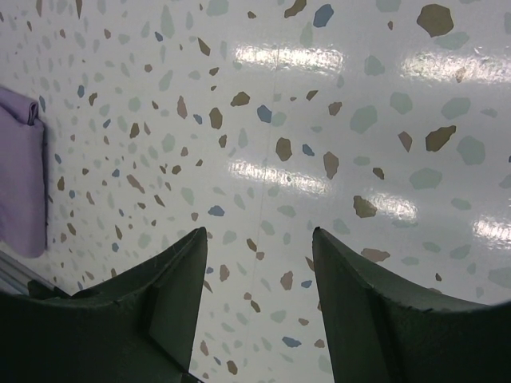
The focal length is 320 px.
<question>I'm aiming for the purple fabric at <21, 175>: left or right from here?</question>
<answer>Left</answer>
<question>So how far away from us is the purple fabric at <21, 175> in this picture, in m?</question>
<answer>0.429 metres</answer>
